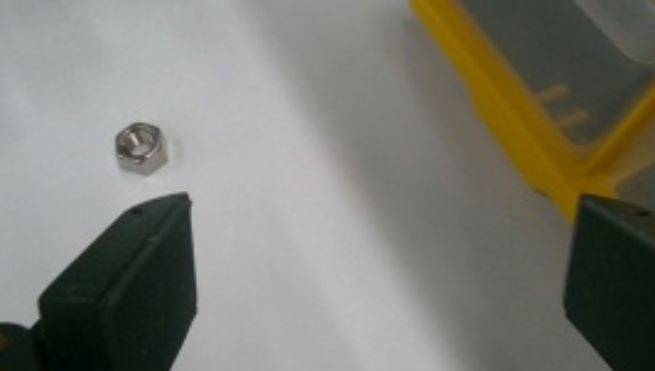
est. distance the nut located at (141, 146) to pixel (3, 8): 129 mm
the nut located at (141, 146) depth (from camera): 253 mm
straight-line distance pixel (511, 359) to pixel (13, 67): 279 mm
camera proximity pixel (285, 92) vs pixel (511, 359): Pixel (511, 359)
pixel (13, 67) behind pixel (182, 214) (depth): 186 mm
